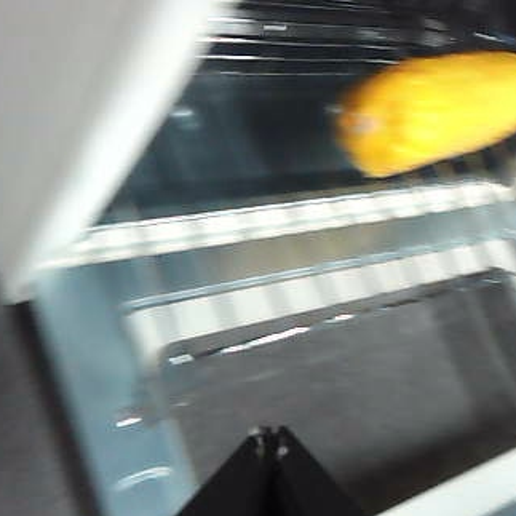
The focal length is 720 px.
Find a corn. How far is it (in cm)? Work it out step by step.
Location: (446, 112)
Edges: (430, 57), (458, 156)
Span in pixels = √((458 - 430)² + (156 - 57)²) = 103 px
Physical span ≈ 4.6 cm
Distance = focal length · physical span / span in pixels = 720 · 4.6 / 103 = 32.2 cm
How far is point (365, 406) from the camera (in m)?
0.356
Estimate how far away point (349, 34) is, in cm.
39.1
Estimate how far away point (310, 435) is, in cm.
33.6
